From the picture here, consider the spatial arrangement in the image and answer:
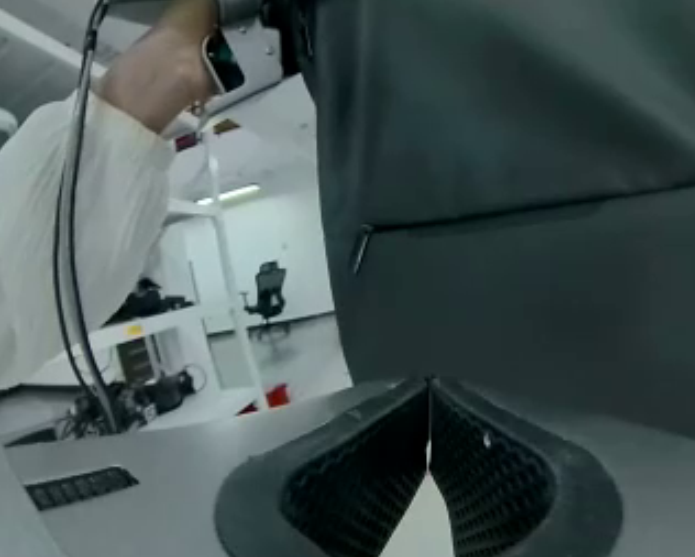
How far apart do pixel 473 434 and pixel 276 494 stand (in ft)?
0.171

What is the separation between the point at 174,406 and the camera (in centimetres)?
131.5

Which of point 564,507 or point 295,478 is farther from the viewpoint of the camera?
point 295,478

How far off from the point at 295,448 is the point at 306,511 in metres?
0.015

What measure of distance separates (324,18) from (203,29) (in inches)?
3.61

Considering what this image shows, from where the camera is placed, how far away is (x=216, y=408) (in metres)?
1.334

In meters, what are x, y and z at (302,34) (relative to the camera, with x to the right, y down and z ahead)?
(-0.043, -0.183, 0.215)

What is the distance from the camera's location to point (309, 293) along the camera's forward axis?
4615 mm

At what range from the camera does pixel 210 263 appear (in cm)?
454.0

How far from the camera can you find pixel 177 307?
133.1 cm

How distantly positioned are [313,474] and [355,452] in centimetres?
1.4

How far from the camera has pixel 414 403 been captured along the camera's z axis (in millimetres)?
101

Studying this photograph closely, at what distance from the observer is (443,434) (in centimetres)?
10.0

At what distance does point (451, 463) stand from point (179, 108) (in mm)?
231

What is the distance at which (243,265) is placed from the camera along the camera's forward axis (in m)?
4.720

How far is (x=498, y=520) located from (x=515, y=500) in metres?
0.013

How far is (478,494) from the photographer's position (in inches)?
3.37

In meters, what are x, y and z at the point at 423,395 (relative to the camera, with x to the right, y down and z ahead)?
(0.023, 0.037, 0.102)

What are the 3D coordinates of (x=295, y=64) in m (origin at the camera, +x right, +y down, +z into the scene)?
(-0.048, -0.164, 0.231)
